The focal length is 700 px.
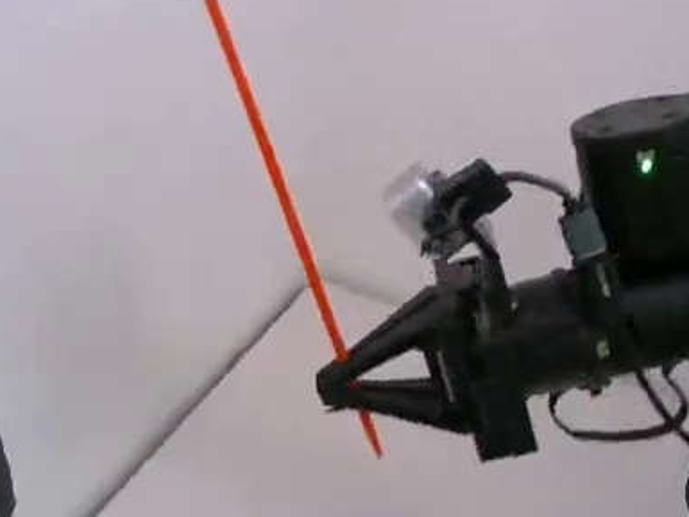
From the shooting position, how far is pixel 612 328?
0.316 meters

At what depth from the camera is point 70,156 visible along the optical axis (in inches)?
21.03

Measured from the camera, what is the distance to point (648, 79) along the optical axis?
0.848 m

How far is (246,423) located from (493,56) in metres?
0.560

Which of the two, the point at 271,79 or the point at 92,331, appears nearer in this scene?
the point at 92,331

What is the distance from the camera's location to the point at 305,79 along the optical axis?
894mm

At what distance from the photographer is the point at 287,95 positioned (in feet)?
2.822

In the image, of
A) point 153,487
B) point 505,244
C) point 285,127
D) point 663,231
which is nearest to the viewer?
point 663,231

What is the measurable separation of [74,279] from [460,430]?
0.374m

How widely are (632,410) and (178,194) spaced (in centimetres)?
68.5

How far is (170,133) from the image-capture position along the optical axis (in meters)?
0.652

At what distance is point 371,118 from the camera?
3.304 feet

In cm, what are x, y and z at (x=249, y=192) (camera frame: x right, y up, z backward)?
(-11.4, 8.1, -84.3)

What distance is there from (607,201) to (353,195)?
2.534 feet

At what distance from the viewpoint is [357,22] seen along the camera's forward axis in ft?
3.129

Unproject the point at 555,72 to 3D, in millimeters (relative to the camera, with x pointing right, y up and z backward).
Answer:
(273, 241, -887)

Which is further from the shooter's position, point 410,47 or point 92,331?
point 410,47

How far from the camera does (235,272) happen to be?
86.9 centimetres

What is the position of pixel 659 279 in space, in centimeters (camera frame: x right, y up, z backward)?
(14.3, -0.9, -31.6)

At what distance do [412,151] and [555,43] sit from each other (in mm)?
247

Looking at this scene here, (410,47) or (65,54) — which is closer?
(65,54)

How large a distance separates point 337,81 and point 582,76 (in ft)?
1.106

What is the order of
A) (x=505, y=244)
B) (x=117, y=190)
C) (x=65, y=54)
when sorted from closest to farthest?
(x=65, y=54) < (x=117, y=190) < (x=505, y=244)
